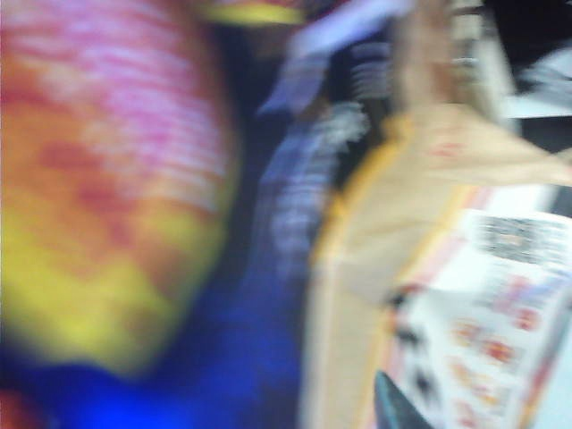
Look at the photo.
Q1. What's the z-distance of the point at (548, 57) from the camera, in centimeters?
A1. 60 centimeters.

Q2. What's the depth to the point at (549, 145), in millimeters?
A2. 474 millimeters.

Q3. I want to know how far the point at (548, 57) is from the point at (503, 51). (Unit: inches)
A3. 3 inches.

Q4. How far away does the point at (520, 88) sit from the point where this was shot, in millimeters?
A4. 576 millimeters.

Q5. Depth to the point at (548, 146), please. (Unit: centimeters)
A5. 47 centimeters.

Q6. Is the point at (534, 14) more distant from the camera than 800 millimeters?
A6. No.

